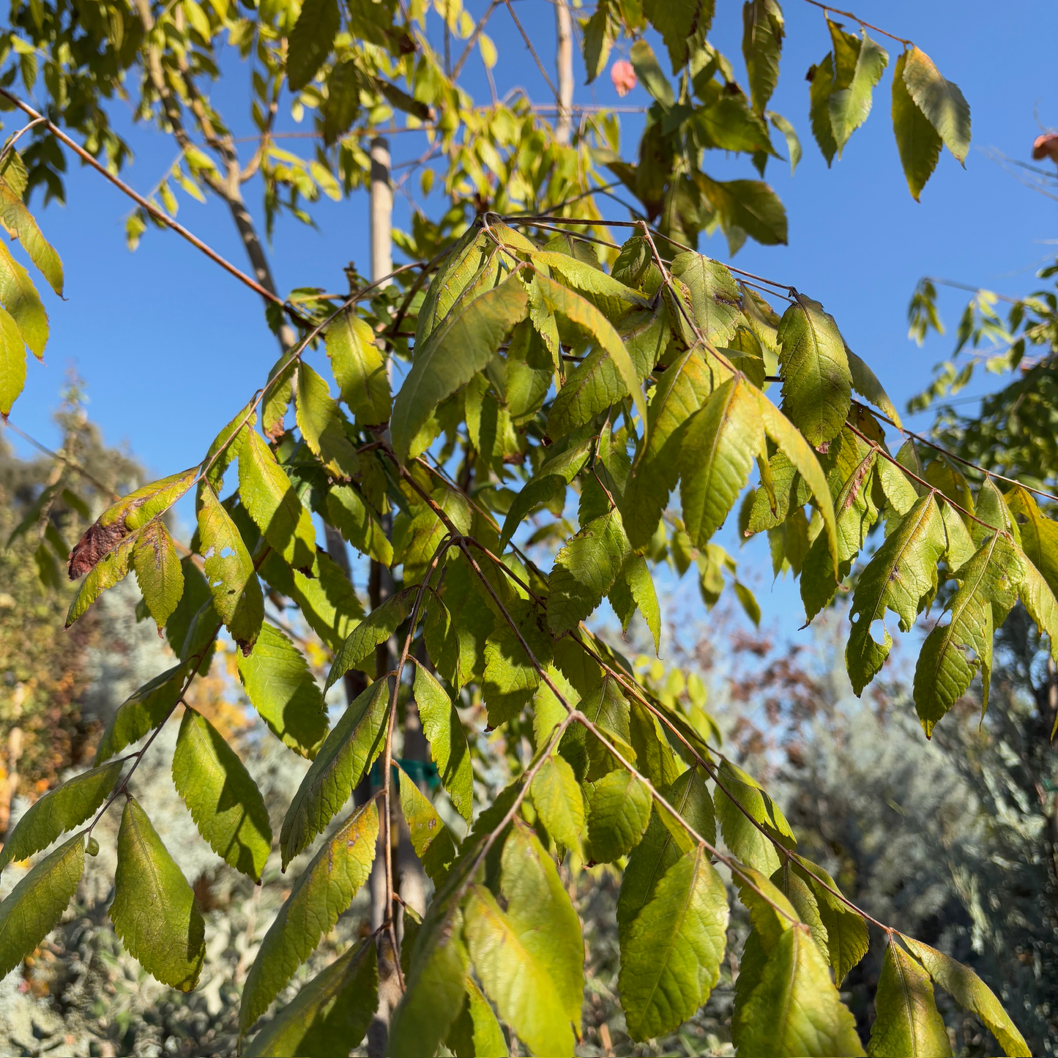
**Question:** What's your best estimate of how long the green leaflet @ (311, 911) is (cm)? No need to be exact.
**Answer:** I'd put the green leaflet @ (311, 911) at 7 centimetres.

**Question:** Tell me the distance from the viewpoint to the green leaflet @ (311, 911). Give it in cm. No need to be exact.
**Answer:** Somewhere near 25 centimetres.

